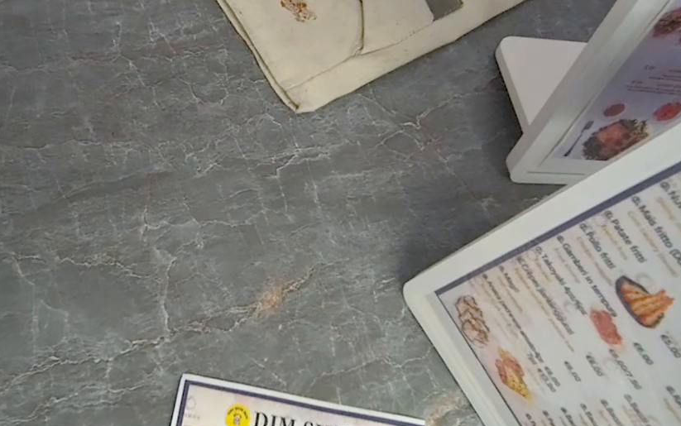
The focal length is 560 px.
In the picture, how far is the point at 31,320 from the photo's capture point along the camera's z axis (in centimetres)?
29.3

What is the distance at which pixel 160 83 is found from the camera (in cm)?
35.0

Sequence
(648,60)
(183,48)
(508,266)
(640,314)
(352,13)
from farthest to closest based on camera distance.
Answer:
(352,13) → (183,48) → (648,60) → (508,266) → (640,314)

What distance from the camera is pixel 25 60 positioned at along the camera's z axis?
0.33 meters

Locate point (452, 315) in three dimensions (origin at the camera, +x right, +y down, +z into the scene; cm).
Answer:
(6.0, 5.2, 33.0)

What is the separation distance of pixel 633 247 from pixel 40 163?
30.8cm

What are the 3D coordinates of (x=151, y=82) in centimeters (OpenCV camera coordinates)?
(-12.5, -8.1, 34.9)

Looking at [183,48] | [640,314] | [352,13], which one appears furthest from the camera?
[352,13]

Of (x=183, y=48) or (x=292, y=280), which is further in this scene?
(x=183, y=48)

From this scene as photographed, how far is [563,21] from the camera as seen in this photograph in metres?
0.46

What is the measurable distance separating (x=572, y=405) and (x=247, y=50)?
0.887 ft

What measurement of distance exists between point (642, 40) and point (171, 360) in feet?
0.98

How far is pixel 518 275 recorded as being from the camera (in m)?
0.29

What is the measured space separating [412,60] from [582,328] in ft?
0.69

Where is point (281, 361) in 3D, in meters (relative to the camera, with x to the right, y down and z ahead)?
(-0.036, 0.078, 0.327)

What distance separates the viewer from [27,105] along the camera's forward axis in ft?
1.06

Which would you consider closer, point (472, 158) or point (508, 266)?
point (508, 266)

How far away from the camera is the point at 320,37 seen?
38.7 centimetres

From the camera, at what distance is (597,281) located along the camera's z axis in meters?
0.26

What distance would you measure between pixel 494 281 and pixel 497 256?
0.58 inches

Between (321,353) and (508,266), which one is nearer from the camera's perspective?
(508,266)

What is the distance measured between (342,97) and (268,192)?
0.09 m

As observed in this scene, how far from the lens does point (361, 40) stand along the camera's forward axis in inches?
15.56
